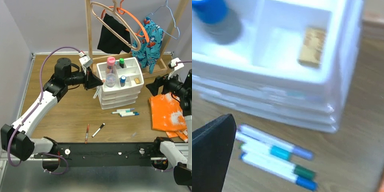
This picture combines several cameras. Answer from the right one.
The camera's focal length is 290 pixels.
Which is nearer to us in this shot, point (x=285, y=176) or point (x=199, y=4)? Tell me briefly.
Closer: point (x=199, y=4)

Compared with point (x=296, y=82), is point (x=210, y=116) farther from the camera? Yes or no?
Yes

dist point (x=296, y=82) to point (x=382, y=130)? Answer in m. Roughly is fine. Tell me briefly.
Estimated: 0.24 m.

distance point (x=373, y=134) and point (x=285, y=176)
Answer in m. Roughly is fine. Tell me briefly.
Just about 0.15 m.

